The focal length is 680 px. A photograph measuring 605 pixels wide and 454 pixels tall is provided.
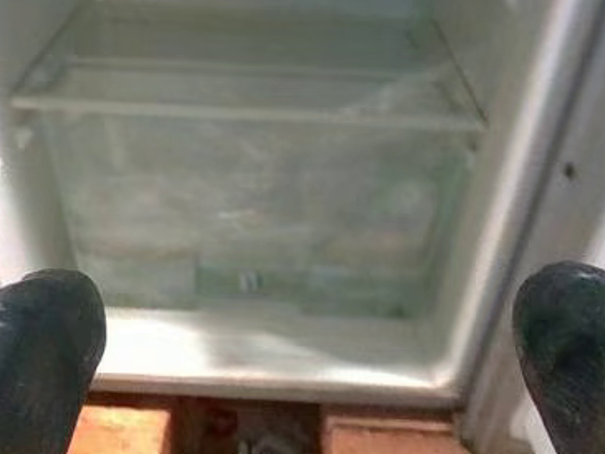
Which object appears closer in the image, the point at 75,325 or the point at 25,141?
the point at 75,325

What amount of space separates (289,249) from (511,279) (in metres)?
0.210

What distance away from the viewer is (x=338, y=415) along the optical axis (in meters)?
0.629

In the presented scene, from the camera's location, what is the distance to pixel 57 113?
20.94 inches

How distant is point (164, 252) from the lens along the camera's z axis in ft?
2.056

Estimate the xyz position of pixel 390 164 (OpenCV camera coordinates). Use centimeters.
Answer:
(7.3, -5.1, 57.2)

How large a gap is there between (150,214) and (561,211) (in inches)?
13.46

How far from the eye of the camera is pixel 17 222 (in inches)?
21.62

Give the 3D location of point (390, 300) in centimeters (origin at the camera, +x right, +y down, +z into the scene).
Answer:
(8.6, 7.4, 66.7)

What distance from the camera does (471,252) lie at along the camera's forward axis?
1.817 ft

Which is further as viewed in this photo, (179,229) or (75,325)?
(179,229)

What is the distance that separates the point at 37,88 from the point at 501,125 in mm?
377

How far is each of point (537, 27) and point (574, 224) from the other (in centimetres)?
12.9

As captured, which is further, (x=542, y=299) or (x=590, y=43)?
(x=590, y=43)

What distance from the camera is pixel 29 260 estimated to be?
57.4cm

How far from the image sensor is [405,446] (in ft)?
1.997

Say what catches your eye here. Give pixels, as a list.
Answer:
- clear drawer [249,201]

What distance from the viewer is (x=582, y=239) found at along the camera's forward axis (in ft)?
1.426
